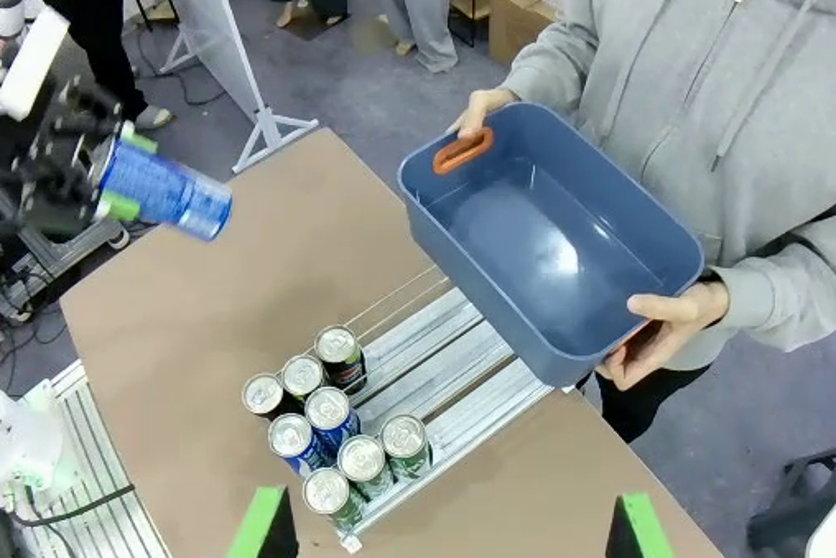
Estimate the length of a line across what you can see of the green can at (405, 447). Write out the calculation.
Physical span ~ 4.7 cm
Opposite edges: (387, 453), (428, 440)
Apparent span = sqrt((428 - 387)**2 + (453 - 440)**2) = 43 px
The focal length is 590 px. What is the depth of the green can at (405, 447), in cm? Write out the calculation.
Depth = focal length * physical span / apparent span = 590 * 4.7 / 43 = 64.5 cm
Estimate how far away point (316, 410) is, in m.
0.660
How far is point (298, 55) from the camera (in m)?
2.468
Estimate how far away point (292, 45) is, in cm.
250.7
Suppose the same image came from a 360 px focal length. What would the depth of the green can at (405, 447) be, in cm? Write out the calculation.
Depth = focal length * physical span / apparent span = 360 * 4.7 / 43 = 39.3 cm
